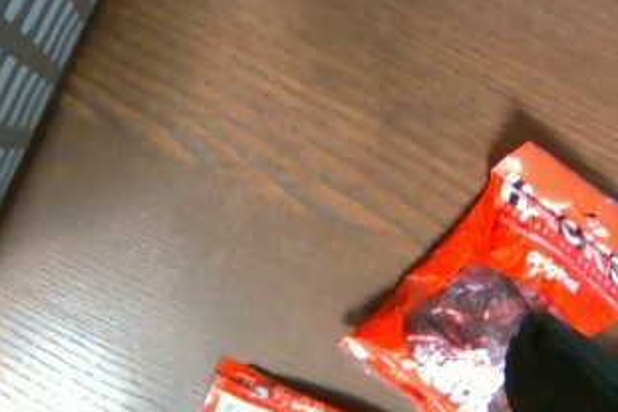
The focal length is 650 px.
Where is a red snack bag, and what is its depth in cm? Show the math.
Position in the image: (547, 249)
Endpoints: (421, 408), (606, 197)
Size in the image = sqrt((606 - 421)^2 + (408 - 197)^2) = 281 px
True size ≈ 15.4 cm
Distance = focal length * true size / size in the image = 650 * 15.4 / 281 = 35.6 cm
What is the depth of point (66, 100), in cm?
38.3
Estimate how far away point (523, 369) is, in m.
0.091
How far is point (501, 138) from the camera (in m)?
0.386
